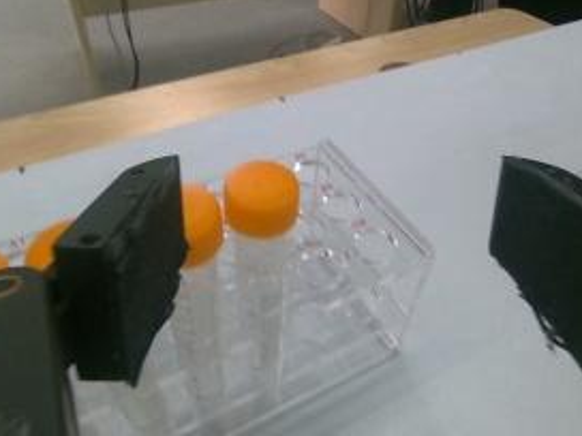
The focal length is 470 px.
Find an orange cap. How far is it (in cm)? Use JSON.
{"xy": [262, 184], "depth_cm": 12.7}
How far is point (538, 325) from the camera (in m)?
0.233
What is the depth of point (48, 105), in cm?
159.5
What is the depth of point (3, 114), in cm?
155.3
